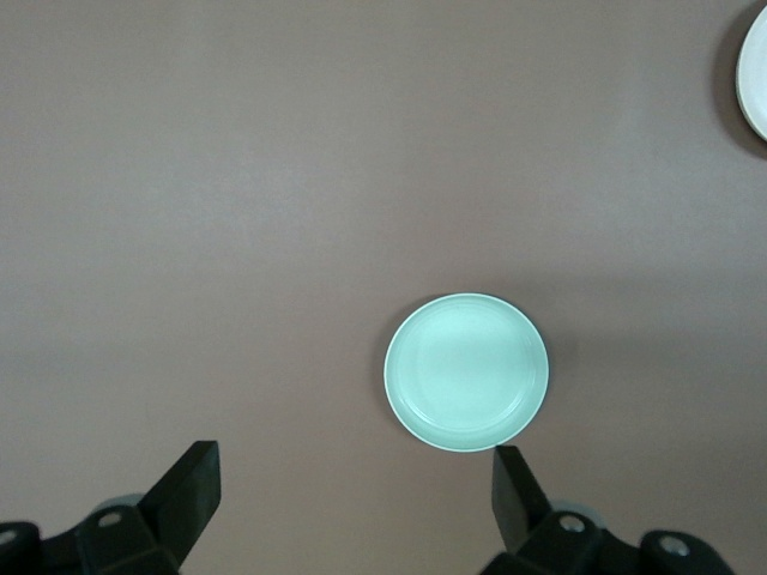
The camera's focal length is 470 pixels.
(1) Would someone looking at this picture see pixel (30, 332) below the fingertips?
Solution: no
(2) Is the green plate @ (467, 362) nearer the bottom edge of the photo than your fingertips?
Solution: no
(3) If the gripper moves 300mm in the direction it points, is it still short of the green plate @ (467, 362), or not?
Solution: yes
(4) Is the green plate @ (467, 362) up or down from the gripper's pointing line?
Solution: down
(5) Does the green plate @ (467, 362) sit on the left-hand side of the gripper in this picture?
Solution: no
